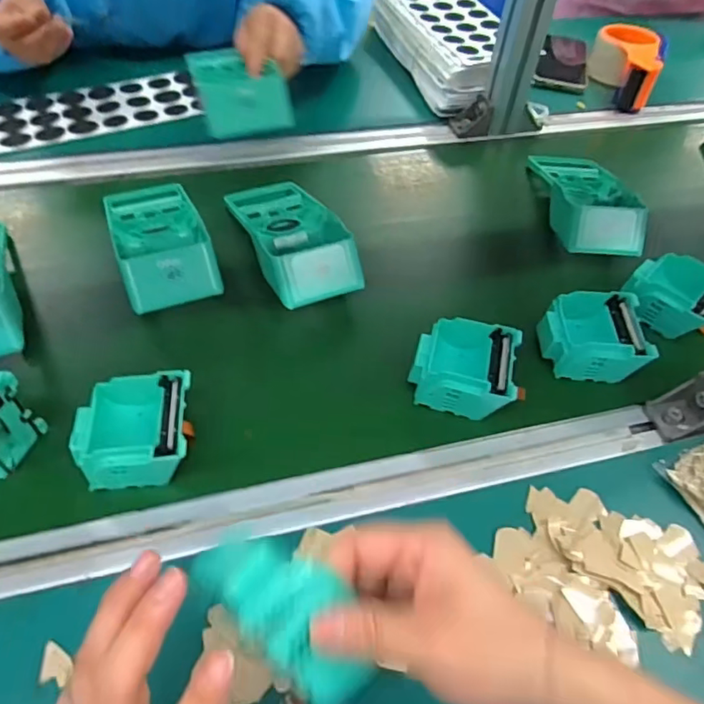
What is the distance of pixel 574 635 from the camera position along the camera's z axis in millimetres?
355

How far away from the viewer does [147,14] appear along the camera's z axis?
2.425ft

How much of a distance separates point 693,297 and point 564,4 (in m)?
0.828

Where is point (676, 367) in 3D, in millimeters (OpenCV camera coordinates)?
(292, 14, 507)

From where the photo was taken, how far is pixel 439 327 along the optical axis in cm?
47.6

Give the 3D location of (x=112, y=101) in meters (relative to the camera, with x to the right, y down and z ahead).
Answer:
(-0.303, -0.317, 0.713)

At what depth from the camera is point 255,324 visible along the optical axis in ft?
1.635

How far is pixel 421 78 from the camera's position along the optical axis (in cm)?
76.1

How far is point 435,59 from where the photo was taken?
727mm

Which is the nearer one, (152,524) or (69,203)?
(152,524)

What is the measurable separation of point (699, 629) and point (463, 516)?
160 millimetres

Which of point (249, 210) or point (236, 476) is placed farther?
point (249, 210)

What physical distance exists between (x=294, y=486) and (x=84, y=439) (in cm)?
15.0

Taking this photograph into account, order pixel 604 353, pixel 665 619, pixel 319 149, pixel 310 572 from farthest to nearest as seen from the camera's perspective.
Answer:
pixel 319 149, pixel 604 353, pixel 665 619, pixel 310 572

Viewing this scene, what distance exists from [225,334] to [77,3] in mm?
541

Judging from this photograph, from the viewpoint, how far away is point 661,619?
0.362 metres

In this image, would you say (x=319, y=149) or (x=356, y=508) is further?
(x=319, y=149)

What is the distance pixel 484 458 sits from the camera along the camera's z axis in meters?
0.426

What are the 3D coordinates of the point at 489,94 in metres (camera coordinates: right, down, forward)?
(0.168, -0.313, 0.686)

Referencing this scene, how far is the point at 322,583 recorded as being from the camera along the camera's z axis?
0.779 ft

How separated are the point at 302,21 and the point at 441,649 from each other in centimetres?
64.0

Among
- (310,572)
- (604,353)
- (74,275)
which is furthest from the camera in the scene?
(74,275)

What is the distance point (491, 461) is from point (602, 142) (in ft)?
1.972
